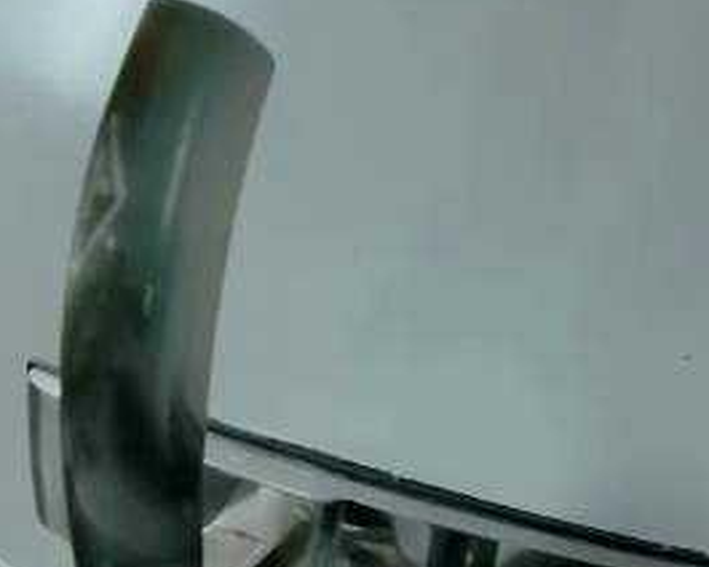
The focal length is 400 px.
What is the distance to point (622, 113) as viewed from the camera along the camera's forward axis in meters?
0.098

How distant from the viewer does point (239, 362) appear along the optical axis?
0.406 feet

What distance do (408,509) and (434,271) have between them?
0.069 meters

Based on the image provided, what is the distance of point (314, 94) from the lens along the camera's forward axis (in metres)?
0.128

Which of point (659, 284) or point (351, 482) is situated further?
point (351, 482)

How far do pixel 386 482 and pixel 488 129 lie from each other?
0.101 metres

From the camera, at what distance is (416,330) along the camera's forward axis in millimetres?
107

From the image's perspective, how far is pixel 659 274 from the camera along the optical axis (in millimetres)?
88

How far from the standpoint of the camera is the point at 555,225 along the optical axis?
0.325 ft

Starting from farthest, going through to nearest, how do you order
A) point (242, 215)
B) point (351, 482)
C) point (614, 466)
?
point (242, 215), point (351, 482), point (614, 466)

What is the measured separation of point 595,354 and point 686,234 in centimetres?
4.1

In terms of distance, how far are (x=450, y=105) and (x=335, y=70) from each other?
3.7 cm

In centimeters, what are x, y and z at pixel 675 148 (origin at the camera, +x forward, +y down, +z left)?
(9.1, -4.3, -8.1)

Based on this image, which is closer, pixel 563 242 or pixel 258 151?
pixel 563 242

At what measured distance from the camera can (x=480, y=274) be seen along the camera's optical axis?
10.4cm

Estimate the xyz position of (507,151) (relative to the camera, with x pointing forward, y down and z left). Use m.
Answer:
(0.106, -0.037, -0.038)

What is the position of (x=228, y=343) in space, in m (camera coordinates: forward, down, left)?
(0.129, 0.017, 0.039)

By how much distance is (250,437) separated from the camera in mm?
125

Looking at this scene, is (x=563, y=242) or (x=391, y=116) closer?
(x=563, y=242)

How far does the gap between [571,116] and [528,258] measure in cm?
4.2

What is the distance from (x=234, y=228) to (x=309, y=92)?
0.048 m

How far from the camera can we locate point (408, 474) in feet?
0.331

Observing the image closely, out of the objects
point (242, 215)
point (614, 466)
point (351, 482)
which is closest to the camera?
point (614, 466)
